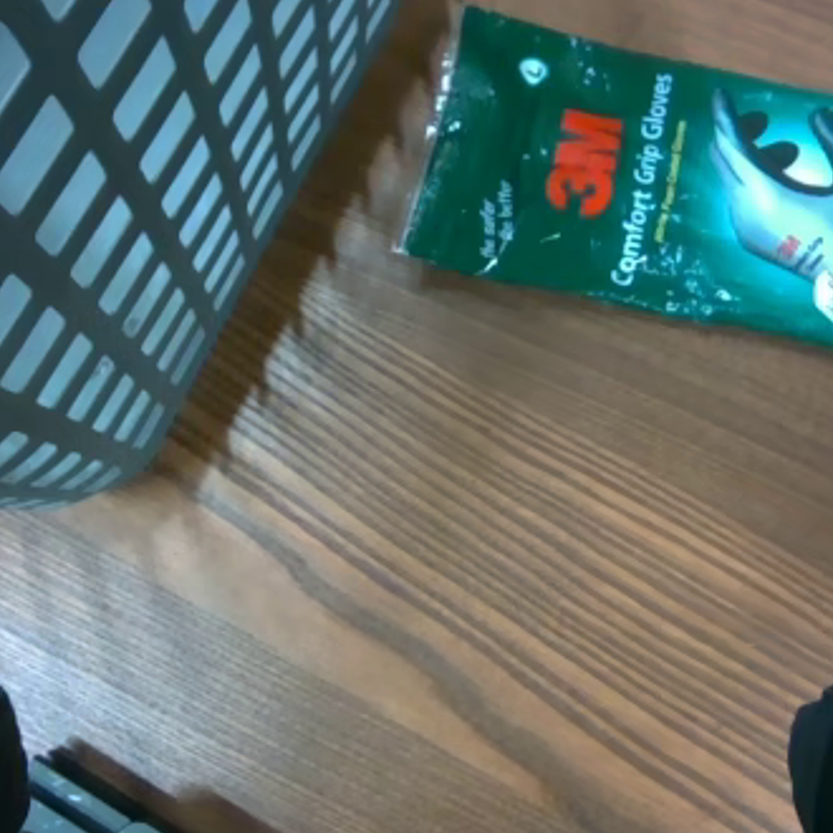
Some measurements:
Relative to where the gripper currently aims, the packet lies 124 mm to the right and 10 mm up.
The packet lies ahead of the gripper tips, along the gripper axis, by 328 mm.
